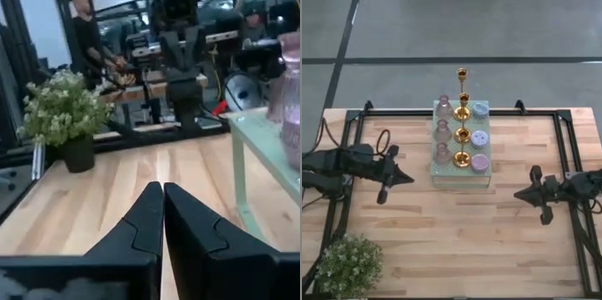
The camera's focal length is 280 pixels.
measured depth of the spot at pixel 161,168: 58.0 cm.
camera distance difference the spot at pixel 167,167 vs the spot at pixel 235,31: 11.6 cm.
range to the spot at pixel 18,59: 64.3 cm.
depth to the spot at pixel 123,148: 72.4 cm.
